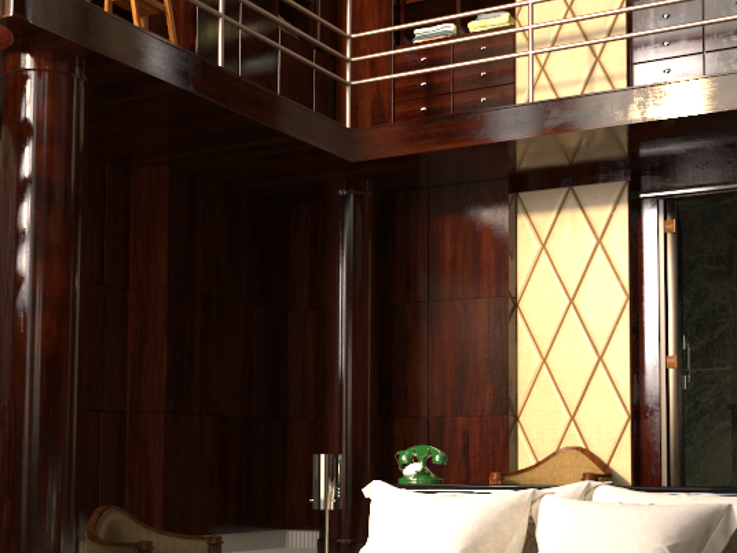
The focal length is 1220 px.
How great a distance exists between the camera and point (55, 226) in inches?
173

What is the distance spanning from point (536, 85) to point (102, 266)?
94.3 inches

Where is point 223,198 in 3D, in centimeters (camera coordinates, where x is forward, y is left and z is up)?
(642, 75, 40)

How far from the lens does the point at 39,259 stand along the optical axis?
4.36 meters

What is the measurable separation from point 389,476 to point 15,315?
104 inches

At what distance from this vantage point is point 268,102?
5430 mm

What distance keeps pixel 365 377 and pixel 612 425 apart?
4.16ft

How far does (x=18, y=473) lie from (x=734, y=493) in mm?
2410

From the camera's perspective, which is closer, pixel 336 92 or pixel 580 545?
pixel 580 545

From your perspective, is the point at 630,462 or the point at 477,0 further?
the point at 477,0

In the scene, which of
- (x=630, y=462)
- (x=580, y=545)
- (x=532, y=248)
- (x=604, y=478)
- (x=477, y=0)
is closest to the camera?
(x=580, y=545)

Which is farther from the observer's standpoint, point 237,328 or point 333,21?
point 333,21

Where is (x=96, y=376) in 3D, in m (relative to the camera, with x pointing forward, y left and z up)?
(5.83, 1.30, -0.48)

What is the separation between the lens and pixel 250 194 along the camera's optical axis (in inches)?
262

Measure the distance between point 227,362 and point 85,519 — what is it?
3.69ft

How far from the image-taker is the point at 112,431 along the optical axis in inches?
232

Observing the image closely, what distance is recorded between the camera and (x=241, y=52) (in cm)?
634

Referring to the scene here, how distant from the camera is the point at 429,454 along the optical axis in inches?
160

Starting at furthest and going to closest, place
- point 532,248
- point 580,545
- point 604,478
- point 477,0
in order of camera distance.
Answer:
point 477,0, point 532,248, point 604,478, point 580,545

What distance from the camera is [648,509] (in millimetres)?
2895

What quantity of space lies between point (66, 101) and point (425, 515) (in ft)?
7.26

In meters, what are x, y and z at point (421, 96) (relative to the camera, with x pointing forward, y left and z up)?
(6.81, -0.29, 0.98)

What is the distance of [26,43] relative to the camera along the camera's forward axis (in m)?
4.41
